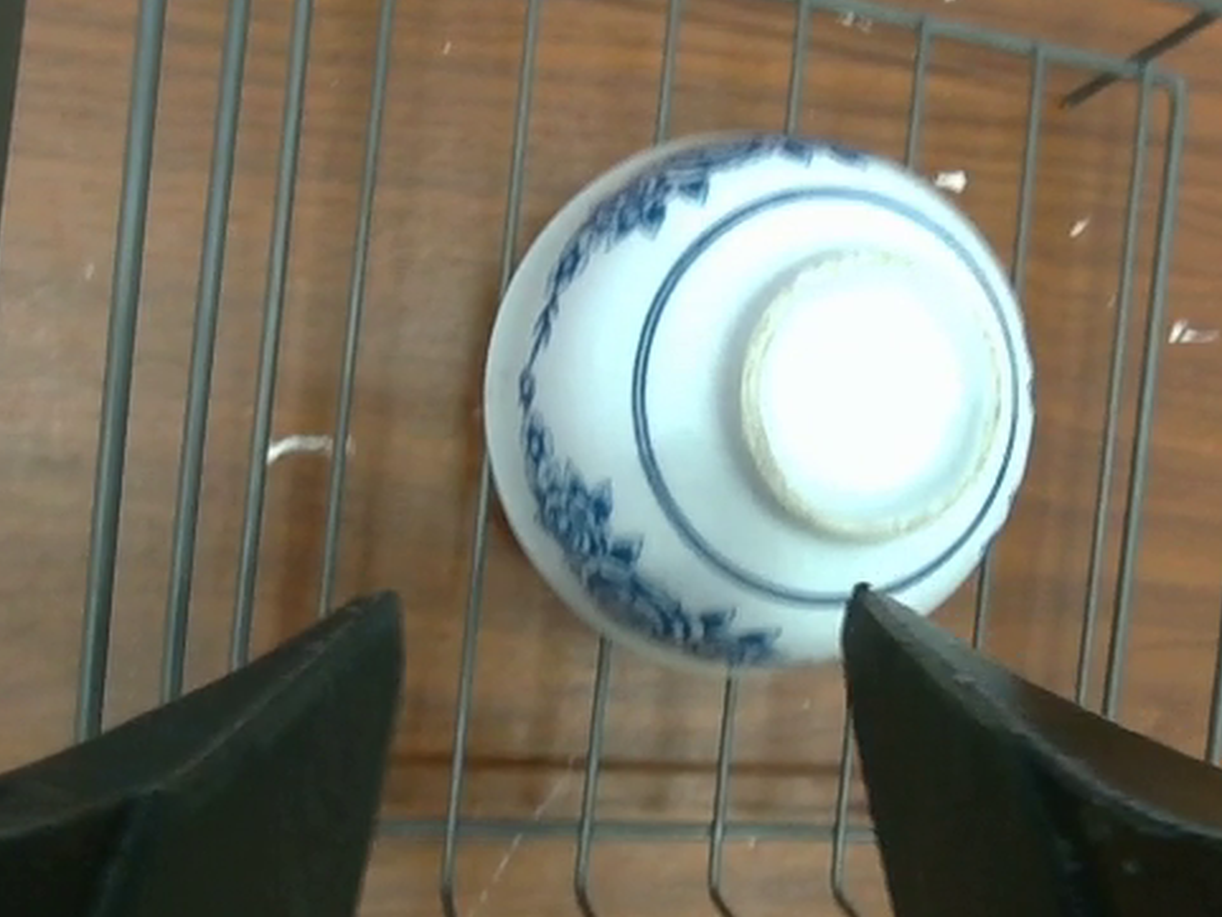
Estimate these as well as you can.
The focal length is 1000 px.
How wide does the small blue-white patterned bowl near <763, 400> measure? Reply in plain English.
The real width of the small blue-white patterned bowl near <763, 400> is roughly 0.106 metres.
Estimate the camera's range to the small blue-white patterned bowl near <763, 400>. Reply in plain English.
Seen from the camera, the small blue-white patterned bowl near <763, 400> lies at a depth of 0.163 metres.
